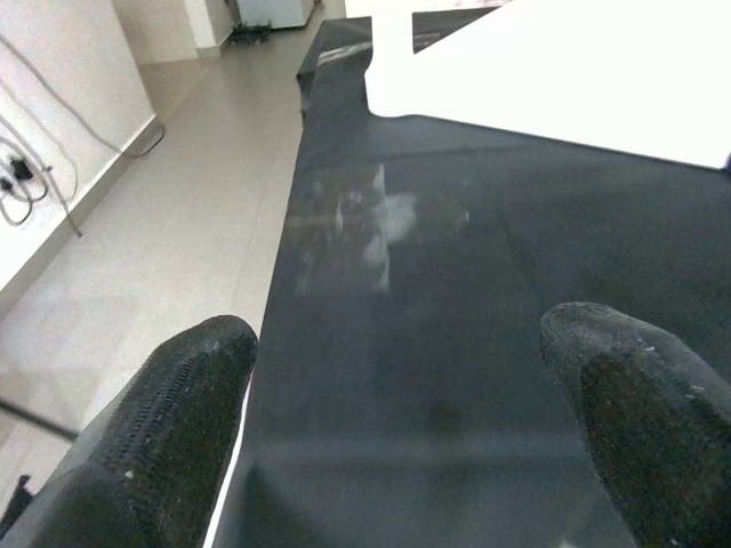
Query: Between the spot at pixel (573, 258) and the spot at pixel (411, 87), what's closest to the camera?
Result: The spot at pixel (573, 258).
Query: From the camera, how far is the spot at pixel (596, 169)?
Result: About 368 millimetres.
Query: Depth estimate for the spot at pixel (208, 496), please.
Result: About 74 millimetres.
Query: Determine the distance from the spot at pixel (573, 258) to the spot at pixel (425, 234).
Result: About 98 millimetres.
Query: Camera-to-spot at pixel (693, 362) range?
Result: About 69 millimetres.
